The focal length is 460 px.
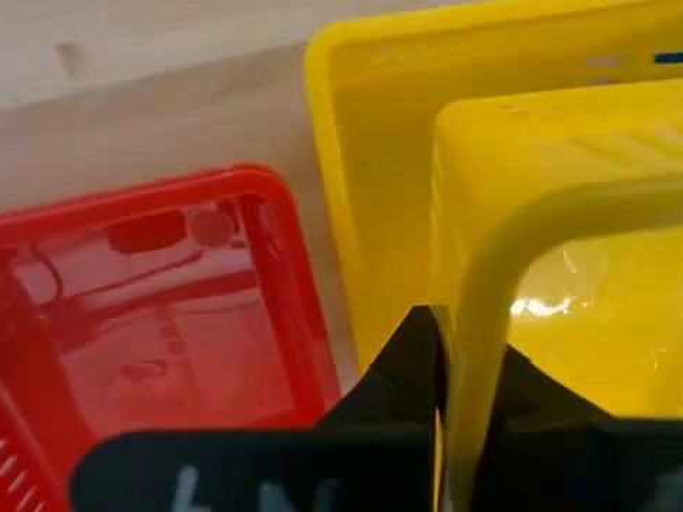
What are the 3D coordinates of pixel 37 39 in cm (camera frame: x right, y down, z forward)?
(-15.5, -11.2, 24.9)

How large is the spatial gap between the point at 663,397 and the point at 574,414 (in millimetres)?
144

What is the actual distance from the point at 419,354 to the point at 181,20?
24.9 centimetres

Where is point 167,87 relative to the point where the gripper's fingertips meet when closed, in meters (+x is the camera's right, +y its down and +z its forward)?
(-0.074, -0.072, 0.042)

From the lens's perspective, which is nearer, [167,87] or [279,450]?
[279,450]

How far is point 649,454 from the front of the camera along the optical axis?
0.106 ft

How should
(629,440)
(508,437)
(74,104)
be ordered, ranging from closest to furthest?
1. (629,440)
2. (508,437)
3. (74,104)

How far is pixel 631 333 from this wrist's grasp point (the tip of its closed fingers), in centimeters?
10.2

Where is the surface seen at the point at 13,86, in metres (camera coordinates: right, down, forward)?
(-0.171, -0.089, 0.255)

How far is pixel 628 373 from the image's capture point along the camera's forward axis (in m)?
0.16

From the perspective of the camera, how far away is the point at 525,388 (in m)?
0.07

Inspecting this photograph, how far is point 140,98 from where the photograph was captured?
150mm

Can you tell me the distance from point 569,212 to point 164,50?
0.26m

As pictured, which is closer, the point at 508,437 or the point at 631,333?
the point at 508,437

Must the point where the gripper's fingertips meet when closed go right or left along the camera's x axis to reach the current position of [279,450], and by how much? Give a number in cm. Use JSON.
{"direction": "left", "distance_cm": 2.4}

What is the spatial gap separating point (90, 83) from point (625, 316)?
28.2 centimetres

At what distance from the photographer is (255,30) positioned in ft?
0.87

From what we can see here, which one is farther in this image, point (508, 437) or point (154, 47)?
point (154, 47)

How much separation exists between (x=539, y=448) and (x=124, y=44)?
0.28m

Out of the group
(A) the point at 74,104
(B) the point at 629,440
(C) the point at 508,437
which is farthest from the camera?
(A) the point at 74,104

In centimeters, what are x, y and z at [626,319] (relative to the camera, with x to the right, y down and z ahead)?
(10.4, 2.3, 15.9)

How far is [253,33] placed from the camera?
0.27 meters

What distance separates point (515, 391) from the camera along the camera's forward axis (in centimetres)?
6.5

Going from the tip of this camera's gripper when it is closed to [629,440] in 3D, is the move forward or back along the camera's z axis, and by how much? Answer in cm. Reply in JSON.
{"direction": "back", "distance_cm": 7.5}

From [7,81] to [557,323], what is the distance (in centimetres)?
29.2

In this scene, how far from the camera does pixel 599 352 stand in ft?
0.53

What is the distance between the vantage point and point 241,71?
151mm
